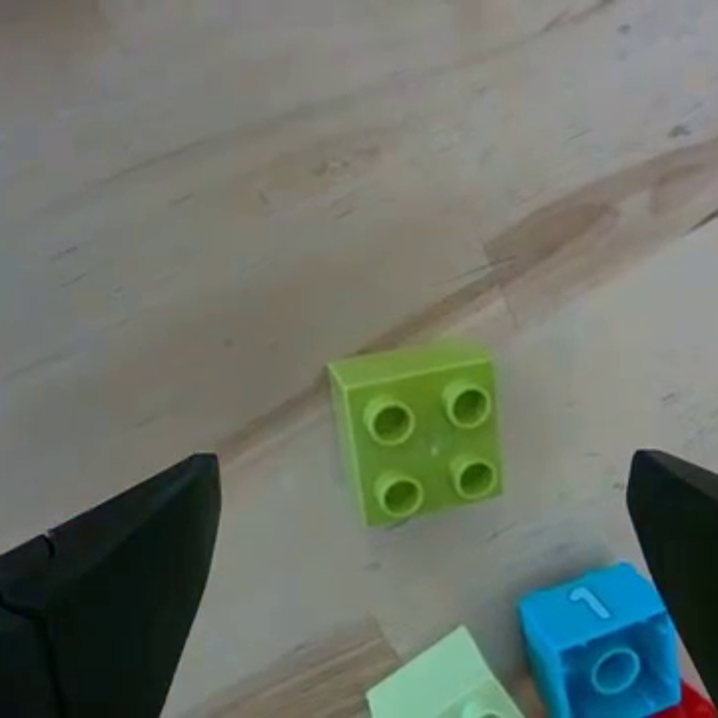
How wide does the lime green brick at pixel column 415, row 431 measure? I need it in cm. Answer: Approximately 3.2 centimetres.
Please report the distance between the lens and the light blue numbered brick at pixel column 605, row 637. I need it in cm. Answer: About 15.6 centimetres.
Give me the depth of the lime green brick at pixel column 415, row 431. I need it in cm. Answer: Somewhere near 12.9 centimetres.
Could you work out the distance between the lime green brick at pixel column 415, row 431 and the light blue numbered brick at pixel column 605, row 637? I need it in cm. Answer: Roughly 7.6 centimetres.
